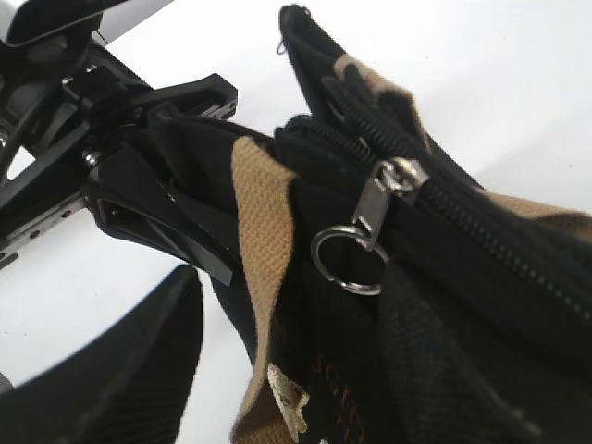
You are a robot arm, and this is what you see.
the point at (262, 87) distance to camera:
0.462 m.
more remote of the point at (255, 192) and the point at (425, 311):
The point at (255, 192).
the point at (342, 80) or the point at (57, 228) nearer camera:
The point at (342, 80).
